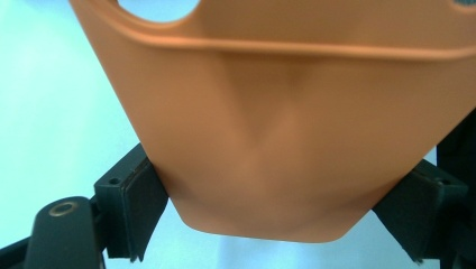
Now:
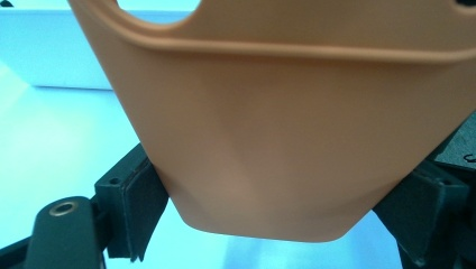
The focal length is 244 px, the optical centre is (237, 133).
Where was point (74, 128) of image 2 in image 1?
[79, 44]
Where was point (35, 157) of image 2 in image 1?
[49, 80]
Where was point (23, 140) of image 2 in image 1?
[30, 61]
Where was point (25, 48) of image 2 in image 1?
out of view
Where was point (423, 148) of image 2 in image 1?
moved
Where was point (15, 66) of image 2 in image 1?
out of view
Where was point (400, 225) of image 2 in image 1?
on the gripper
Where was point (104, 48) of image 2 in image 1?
on the gripper
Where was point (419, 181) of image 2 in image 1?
on the gripper
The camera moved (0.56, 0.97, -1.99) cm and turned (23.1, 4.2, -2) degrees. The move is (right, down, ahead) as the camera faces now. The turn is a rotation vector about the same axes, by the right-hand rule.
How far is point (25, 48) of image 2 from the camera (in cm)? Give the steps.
Same point in image 1: out of view, so can't triangulate
Estimated depth ≈ 22.8 cm
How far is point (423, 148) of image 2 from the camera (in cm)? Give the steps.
Same point in image 1: it moved, so can't triangulate
Estimated depth ≈ 5.2 cm
